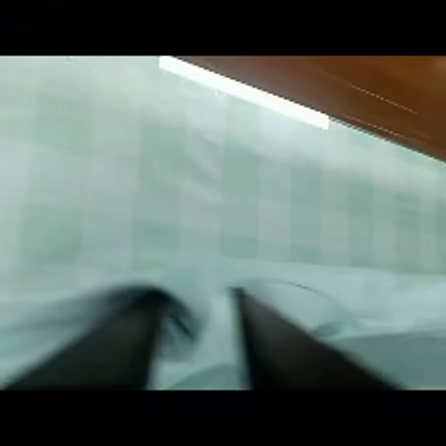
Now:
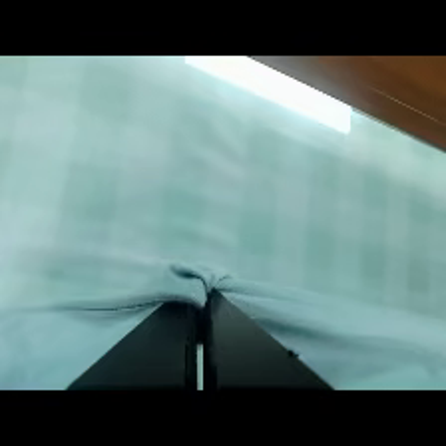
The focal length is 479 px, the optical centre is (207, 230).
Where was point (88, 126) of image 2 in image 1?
[40, 158]
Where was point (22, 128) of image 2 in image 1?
out of view
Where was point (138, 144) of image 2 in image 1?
[97, 173]
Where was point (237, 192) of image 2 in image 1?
[210, 214]
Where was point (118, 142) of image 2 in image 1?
[75, 173]
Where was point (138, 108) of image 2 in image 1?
[94, 134]
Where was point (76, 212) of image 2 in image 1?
[33, 254]
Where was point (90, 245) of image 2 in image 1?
[51, 290]
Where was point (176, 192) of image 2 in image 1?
[143, 221]
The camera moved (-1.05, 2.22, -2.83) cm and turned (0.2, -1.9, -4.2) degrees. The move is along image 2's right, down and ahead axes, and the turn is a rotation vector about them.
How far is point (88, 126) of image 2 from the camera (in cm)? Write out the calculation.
Match in image 1: (40, 158)
Lens distortion: small
Corrected for the turn = (40, 158) rotated by (-0.2, 1.9, 4.2) degrees = (63, 149)
Shift in x = 63 - 88 = -25 px
Pixels from centre = 63 - 207 = -144 px
Depth = (focal length · move right - pixels from centre · move ahead) / shift = (479 · (-1.05) - (-144) · (-2.83)) / (-25) = (-502.95 - 407.52) / (-25) = -910.47 / (-25) = 36.4 cm
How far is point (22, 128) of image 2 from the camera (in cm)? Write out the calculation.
Match in image 1: out of view, so can't triangulate
Depth by eye ≈ 33.7 cm
